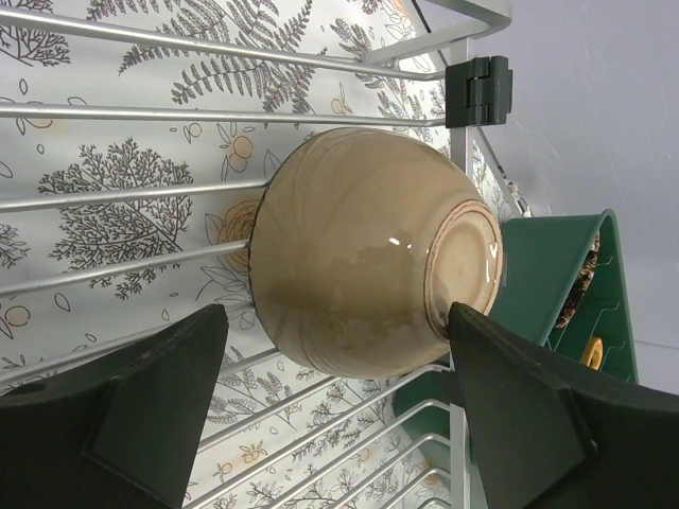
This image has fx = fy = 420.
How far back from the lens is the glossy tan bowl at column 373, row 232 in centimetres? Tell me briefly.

Depth: 13.4 cm.

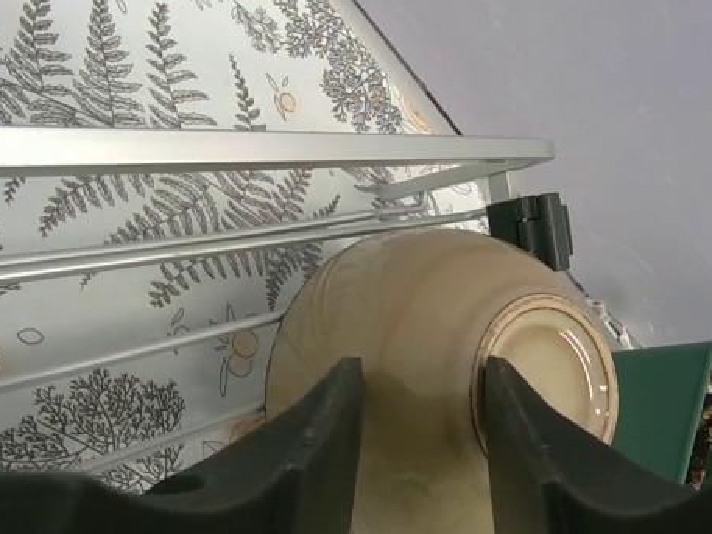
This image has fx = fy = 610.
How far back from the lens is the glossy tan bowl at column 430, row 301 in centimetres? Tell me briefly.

Depth: 14.7 cm.

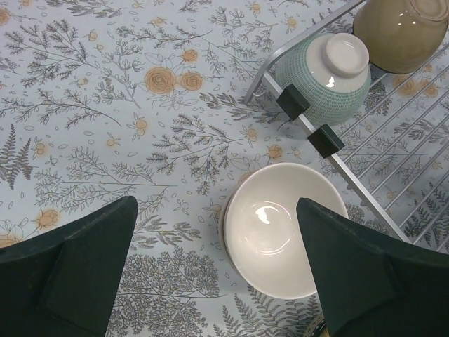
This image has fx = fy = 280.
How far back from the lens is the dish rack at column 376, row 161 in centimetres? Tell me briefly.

Depth: 36.4 cm.

